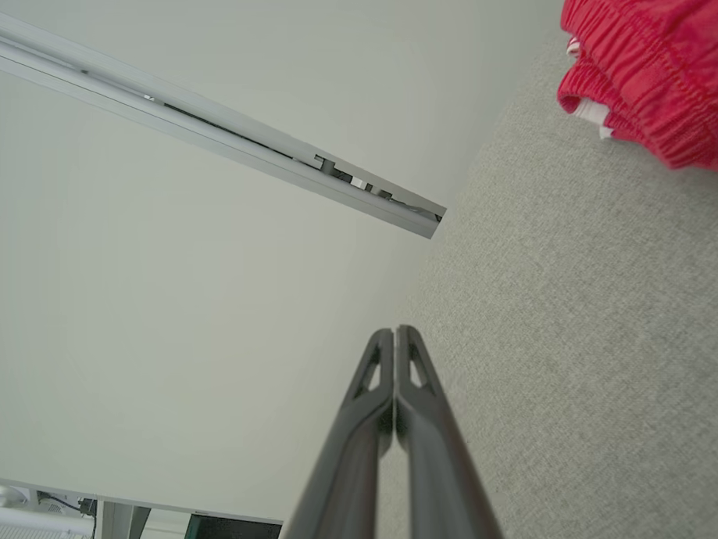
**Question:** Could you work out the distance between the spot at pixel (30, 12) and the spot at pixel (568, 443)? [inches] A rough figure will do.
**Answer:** 27 in

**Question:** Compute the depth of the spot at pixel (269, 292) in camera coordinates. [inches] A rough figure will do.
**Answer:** 28 in

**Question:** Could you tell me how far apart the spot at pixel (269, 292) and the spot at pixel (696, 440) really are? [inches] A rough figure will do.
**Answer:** 26 in

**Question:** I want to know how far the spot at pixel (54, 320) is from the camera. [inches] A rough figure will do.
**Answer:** 27 in

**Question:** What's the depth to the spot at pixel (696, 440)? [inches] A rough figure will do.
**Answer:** 4 in

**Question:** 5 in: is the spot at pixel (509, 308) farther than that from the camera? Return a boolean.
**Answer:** True

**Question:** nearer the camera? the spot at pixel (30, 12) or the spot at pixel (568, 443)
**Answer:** The spot at pixel (568, 443)

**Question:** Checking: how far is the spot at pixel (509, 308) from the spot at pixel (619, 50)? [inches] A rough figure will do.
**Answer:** 5 in

